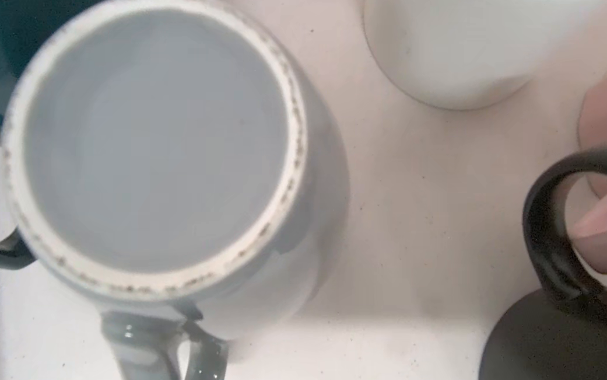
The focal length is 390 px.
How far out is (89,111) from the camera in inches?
3.12

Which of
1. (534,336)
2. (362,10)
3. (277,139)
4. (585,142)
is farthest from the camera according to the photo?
(362,10)

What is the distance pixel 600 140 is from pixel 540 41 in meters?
0.06

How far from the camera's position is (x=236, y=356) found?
167 millimetres

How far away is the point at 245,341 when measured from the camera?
0.550 feet

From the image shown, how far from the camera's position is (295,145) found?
7.3 centimetres

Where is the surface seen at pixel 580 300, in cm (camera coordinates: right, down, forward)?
(9.4, 3.5, 12.8)

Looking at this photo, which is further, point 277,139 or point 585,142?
point 585,142

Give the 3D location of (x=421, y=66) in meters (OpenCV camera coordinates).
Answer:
(0.047, -0.045, 0.153)

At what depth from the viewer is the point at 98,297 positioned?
7.4 cm

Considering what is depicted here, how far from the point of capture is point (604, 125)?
0.511 ft

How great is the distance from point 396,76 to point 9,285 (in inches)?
7.53

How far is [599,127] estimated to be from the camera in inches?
6.25

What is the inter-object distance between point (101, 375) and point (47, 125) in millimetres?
129

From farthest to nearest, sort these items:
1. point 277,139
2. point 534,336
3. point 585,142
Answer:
point 585,142 > point 534,336 > point 277,139

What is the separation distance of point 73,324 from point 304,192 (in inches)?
5.87

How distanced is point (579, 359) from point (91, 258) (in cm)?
12.7

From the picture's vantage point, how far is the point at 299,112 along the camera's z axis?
0.243 ft

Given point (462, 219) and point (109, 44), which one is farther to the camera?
point (462, 219)

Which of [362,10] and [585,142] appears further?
[362,10]

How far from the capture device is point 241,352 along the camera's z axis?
0.17 metres

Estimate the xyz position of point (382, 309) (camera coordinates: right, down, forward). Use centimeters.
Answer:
(3.4, 4.8, 16.8)
